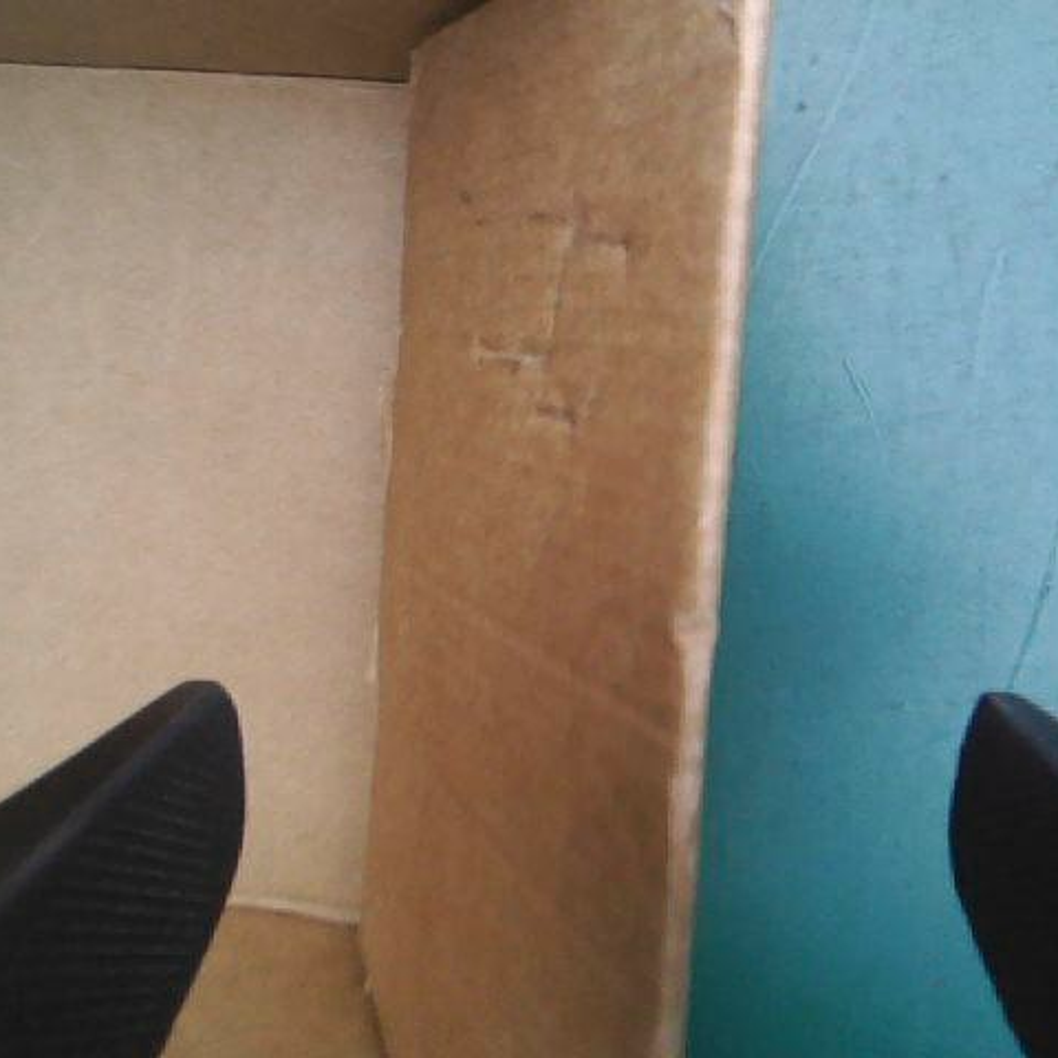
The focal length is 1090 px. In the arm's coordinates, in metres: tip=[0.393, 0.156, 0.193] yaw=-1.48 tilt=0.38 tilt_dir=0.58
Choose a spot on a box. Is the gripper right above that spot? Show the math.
Box: pixel (173, 468)
Going straight down, the gripper lands at: (684, 620)
Error right in the picture ≈ -0.108 m
Error up in the picture ≈ 0.030 m
Picture right, in the arm's axes = (cos(yaw), sin(yaw)) = (cos(-1.48), sin(-1.48)) = (0.091, -0.996)
Picture up, in the arm's axes = (-sin(yaw), cos(yaw)) = (0.996, 0.091)
Move = error right × picture right + error up × picture up = -0.108 × (0.091, -0.996) + 0.030 × (0.996, 0.091) = (0.020, 0.110) m
Target = tip + move = (0.393, 0.156) + (0.020, 0.110) = (0.413, 0.266) m
Length of the move = √(0.020² + 0.110²) = 0.112 m
Lined up (within 0.02 m)? 0.112 ≥ 0.02, so no
